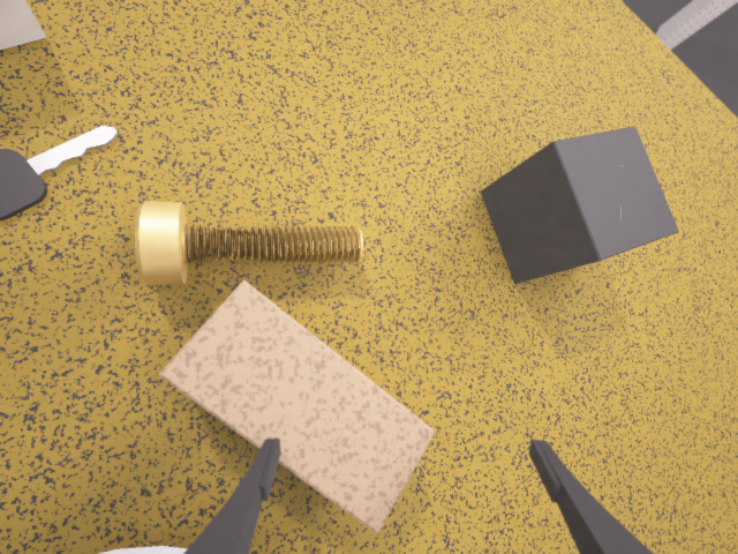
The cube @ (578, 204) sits 16.4 cm from the camera.
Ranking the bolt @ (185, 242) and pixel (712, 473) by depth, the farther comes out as pixel (712, 473).
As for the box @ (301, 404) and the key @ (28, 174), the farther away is the key.
